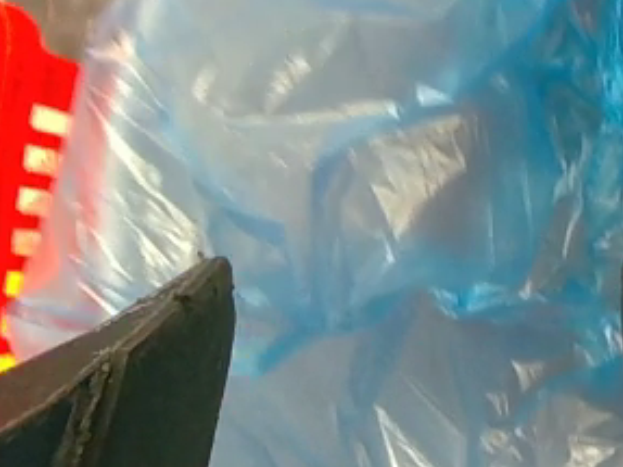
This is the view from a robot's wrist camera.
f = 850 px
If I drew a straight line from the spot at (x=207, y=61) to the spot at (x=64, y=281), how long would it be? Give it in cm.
6.5 cm
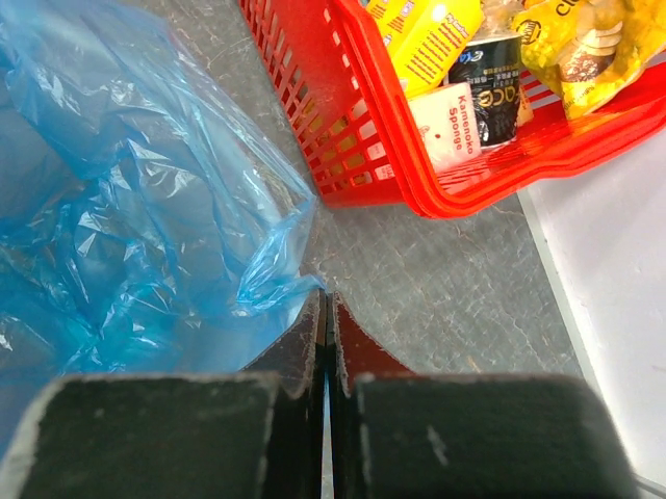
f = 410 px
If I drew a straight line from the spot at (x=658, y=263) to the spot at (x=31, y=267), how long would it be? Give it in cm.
60.1 cm
